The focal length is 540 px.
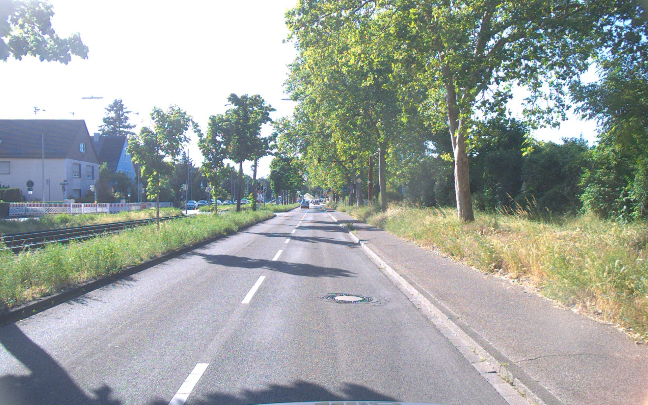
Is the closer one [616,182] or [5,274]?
[5,274]

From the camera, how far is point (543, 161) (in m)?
23.7

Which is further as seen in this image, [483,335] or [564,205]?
[564,205]

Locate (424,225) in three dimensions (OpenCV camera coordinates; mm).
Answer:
(3078, 797, 17548)

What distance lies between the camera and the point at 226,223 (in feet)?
81.1

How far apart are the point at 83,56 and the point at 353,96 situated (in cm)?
2265

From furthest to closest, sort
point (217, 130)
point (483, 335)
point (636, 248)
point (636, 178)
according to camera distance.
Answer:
point (217, 130)
point (636, 178)
point (636, 248)
point (483, 335)

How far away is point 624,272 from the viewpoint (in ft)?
24.8

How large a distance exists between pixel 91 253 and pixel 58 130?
66.3 metres

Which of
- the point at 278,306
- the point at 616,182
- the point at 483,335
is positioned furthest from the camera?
the point at 616,182

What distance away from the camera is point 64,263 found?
9061 millimetres

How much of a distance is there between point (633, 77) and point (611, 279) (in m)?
9.71

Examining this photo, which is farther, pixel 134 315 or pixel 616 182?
pixel 616 182

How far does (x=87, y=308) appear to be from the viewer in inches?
298

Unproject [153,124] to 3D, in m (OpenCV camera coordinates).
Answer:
(-5.86, -2.38, 18.15)

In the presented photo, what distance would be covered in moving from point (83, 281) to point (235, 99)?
2946cm

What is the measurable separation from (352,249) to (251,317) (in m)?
11.1

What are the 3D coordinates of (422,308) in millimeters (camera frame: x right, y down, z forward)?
(1362, 1532, 7971)

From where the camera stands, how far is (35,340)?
590cm

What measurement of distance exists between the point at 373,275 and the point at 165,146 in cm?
930

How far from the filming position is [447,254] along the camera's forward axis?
1375cm

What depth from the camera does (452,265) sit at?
12206 millimetres

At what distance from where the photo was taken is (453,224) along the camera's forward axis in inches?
631
